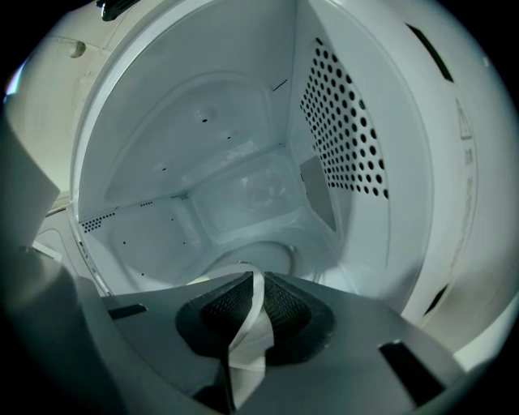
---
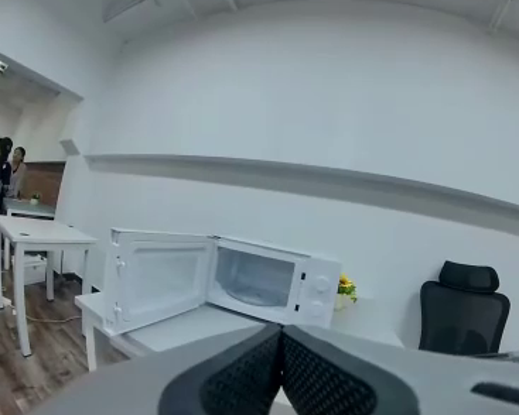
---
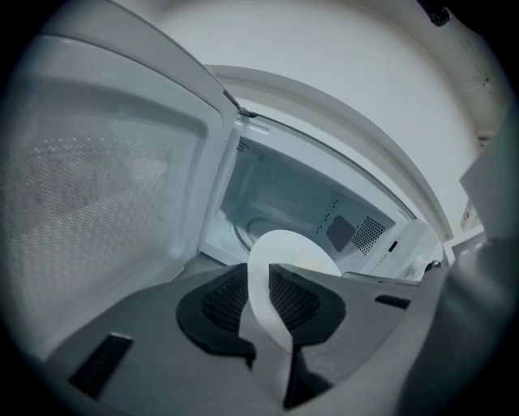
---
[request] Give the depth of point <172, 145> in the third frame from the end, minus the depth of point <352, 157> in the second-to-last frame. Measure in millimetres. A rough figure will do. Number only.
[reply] -1053
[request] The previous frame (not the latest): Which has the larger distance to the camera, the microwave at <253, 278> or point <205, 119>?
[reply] point <205, 119>
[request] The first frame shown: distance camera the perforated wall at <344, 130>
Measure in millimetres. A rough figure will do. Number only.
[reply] 41
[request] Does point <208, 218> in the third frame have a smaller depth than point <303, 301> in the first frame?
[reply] No.
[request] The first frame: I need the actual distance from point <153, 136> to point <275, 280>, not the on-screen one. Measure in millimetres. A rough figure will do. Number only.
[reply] 180
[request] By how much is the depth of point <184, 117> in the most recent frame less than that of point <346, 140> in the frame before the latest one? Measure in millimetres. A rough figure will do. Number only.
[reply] 1128
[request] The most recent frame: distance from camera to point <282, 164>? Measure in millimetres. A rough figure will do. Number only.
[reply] 391
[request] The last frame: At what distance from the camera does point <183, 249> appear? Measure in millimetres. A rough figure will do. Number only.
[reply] 159
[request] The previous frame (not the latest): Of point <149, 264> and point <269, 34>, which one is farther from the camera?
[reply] point <269, 34>
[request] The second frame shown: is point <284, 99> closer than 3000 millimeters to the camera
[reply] Yes.
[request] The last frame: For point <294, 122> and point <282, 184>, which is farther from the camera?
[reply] point <282, 184>
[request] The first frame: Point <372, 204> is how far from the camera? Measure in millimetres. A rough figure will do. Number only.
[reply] 41
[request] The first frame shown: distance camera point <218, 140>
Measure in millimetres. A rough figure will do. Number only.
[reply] 163
